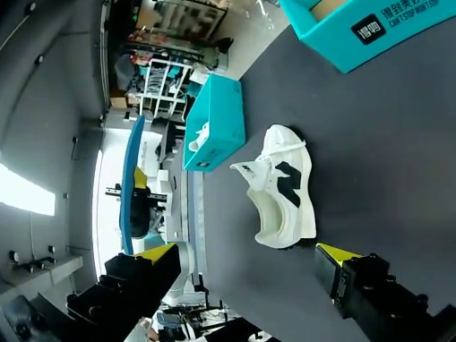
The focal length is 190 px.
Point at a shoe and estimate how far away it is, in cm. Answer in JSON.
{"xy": [283, 196], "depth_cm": 36.0}
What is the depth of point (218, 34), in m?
3.84
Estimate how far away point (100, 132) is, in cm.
398.7
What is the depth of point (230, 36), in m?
3.11
